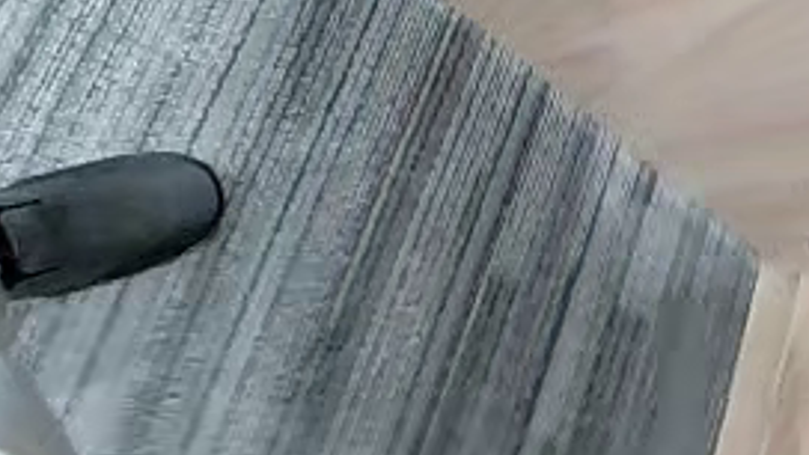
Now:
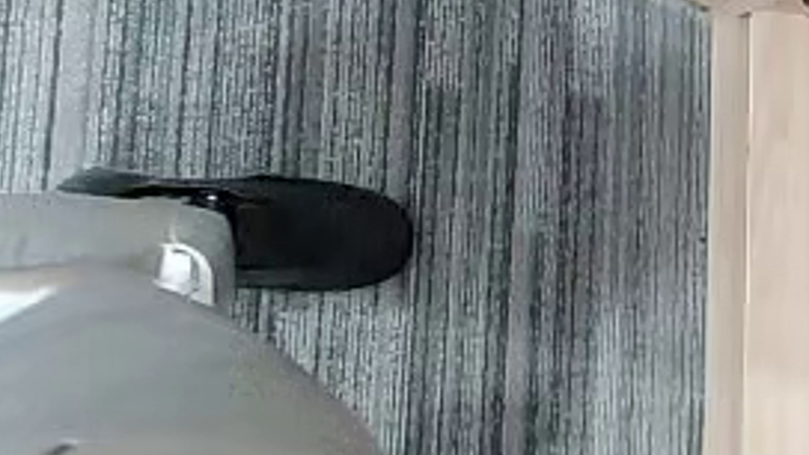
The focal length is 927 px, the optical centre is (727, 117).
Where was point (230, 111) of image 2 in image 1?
[311, 256]
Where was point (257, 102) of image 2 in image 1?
[337, 253]
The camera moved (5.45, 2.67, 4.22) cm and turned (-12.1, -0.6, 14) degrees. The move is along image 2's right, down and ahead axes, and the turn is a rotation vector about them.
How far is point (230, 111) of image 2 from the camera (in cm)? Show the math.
Match in image 1: (311, 256)
Lens distortion: small
With the camera's turn undone = (311, 256) rotated by (12.1, 0.6, -14) degrees = (352, 154)
Parallax in x = 352 - 230 = 122 px
Pixels from centre = 352 - 727 = -375 px
Depth = (focal length × move right - pixels from centre × move ahead) / parallax = (927 × 5.45 - (-375) × 4.22) / 122 = (5052.15 - (-1582.5)) / 122 = 6634.65 / 122 = 54.4 cm
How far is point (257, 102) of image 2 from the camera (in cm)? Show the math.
Match in image 1: (337, 253)
Lens distortion: small
With the camera's turn undone = (337, 253) rotated by (12.1, 0.6, -14) degrees = (375, 145)
Parallax in x = 375 - 257 = 118 px
Pixels from centre = 375 - 727 = -352 px
Depth = (focal length × move right - pixels from centre × move ahead) / parallax = (927 × 5.45 - (-352) × 4.22) / 118 = (5052.15 - (-1485.44)) / 118 = 6537.59 / 118 = 55.4 cm
